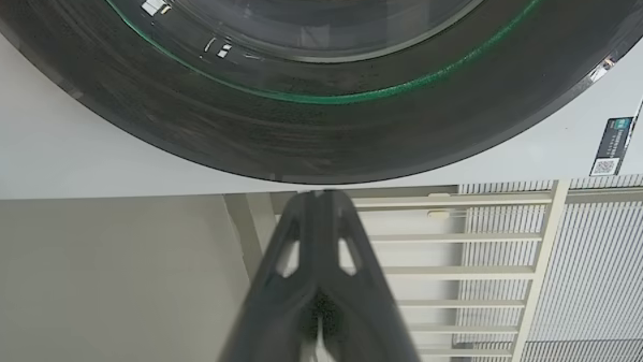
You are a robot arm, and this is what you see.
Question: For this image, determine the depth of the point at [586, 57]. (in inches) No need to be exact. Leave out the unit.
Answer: 13

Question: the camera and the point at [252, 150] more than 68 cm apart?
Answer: No.

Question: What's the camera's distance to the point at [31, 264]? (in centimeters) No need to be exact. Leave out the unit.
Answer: 72

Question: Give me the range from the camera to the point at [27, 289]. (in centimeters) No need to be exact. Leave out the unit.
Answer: 72

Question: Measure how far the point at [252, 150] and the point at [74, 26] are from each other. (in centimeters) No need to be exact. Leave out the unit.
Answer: 15

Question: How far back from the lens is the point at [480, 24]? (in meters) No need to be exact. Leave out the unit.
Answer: 0.34

